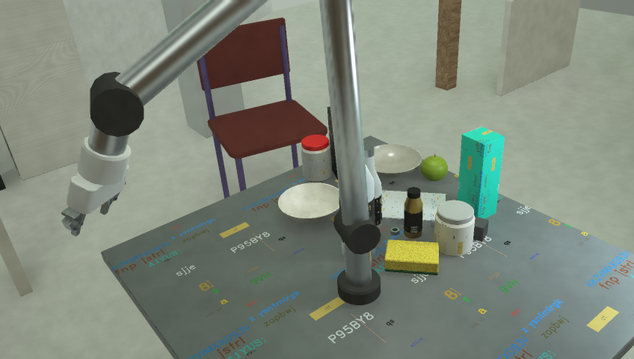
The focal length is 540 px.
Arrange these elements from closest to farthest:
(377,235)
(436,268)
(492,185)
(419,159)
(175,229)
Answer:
(377,235) → (436,268) → (492,185) → (175,229) → (419,159)

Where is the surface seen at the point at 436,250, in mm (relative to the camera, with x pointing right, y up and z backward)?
(259, -152, -1170)

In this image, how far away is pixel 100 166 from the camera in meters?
0.757

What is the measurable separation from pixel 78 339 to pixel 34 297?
14.50 inches

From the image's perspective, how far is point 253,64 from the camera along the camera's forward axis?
2.461m

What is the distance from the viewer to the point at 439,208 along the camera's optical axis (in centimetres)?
118.8

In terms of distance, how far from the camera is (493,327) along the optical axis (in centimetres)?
101.4

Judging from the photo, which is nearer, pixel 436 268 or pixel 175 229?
pixel 436 268

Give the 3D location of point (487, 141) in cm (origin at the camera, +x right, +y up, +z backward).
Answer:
(37.9, 8.4, -120.5)

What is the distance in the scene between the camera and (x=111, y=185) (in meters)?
0.805

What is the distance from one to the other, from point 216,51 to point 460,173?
1433mm

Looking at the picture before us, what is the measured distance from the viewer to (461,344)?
985 millimetres

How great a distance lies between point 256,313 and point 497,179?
2.089 feet

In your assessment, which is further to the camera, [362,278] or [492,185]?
[492,185]

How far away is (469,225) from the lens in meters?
1.159

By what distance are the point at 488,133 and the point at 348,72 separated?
0.518 metres

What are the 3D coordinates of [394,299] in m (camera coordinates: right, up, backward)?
(0.156, -0.242, -1.097)

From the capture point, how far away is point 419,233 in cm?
126.4

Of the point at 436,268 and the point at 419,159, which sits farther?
the point at 419,159

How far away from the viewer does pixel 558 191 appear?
102.47 inches

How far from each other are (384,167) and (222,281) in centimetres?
60.1

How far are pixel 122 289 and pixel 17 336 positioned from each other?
0.398 meters

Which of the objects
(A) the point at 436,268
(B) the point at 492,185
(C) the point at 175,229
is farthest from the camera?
(C) the point at 175,229
